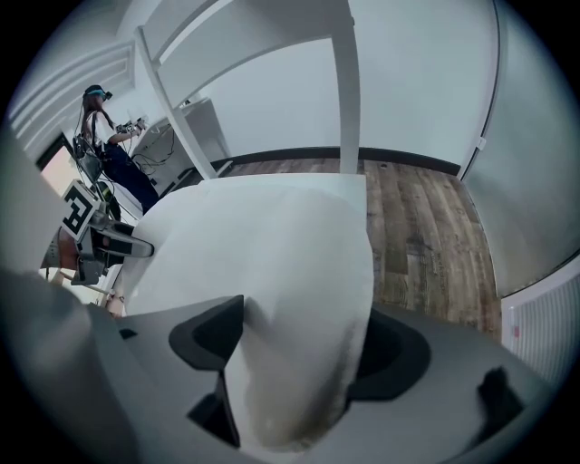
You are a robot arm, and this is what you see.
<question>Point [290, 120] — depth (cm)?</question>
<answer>Approximately 93 centimetres.</answer>
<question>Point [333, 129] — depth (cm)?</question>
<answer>Approximately 88 centimetres.</answer>
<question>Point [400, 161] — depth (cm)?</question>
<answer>Approximately 83 centimetres.</answer>
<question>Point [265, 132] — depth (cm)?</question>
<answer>Approximately 109 centimetres.</answer>
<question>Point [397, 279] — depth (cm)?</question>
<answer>Approximately 45 centimetres.</answer>
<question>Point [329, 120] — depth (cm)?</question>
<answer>Approximately 84 centimetres.</answer>
